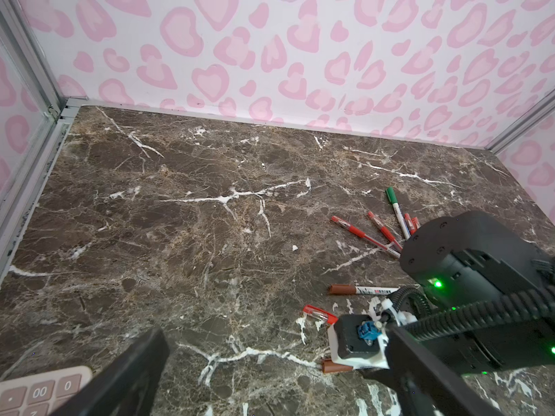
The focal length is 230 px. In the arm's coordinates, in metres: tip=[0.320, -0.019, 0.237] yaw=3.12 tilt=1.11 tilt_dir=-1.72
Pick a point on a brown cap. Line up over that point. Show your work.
Brown cap: at (336, 289)
Where the gripper would land: (224, 373)
Error right in the image ~ 0.157 m
Error up in the image ~ 0.098 m
Image right, in the arm's axes = (cos(yaw), sin(yaw)) = (cos(3.12), sin(3.12)) = (-1.000, 0.022)
Image up, in the arm's axes = (-sin(yaw), cos(yaw)) = (-0.022, -1.000)
Move = error right * image right + error up * image up = 0.157 * (-1.000, 0.022) + 0.098 * (-0.022, -1.000) = (-0.159, -0.095) m
Target = tip + move = (0.320, -0.019) + (-0.159, -0.095) = (0.161, -0.114) m
Distance to move = sqrt((-0.159)**2 + (-0.095)**2) = 0.185 m
Lined up before moving (within 0.02 m)? 0.185 >= 0.02, so no
